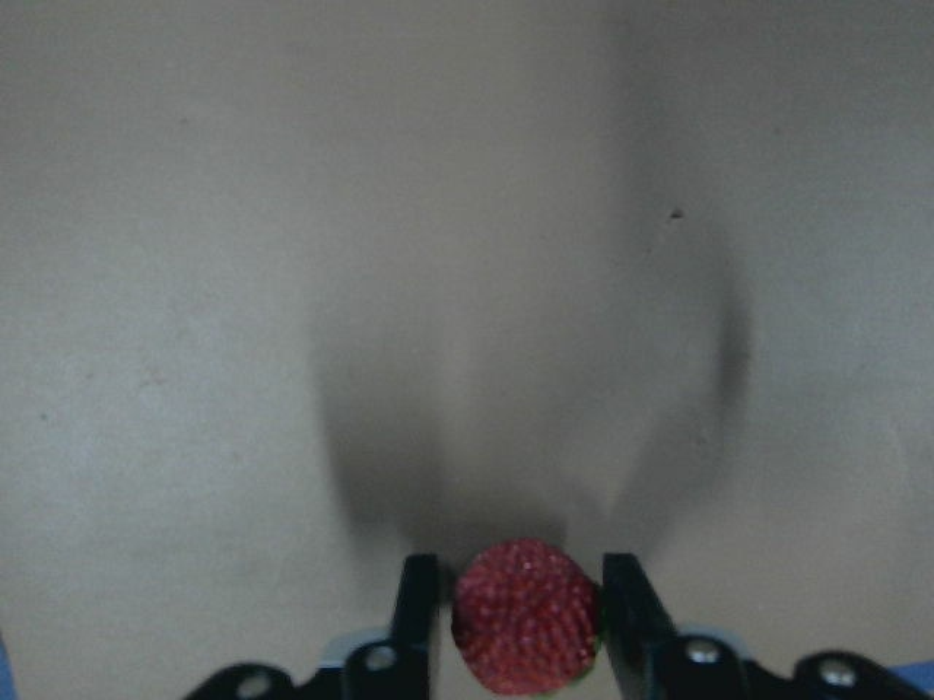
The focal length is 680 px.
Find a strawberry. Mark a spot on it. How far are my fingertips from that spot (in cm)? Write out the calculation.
Where the fingertips would meet: at (520, 595), depth ≈ 16.0 cm
Strawberry: at (527, 605), depth ≈ 14.1 cm
Forward = object depth − fingertip depth = 14.1 − 16.0 = -1.9 cm
Right of the fingertips ≈ 0.0 cm
Down from the fingertips ≈ -0.5 cm
Distance = √(forward² + right² + down²) = √((-1.9)² + 0.0² + (-0.5)²) = 2.0 cm
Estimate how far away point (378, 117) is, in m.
0.130
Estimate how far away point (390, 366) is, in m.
0.143
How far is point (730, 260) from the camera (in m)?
0.148
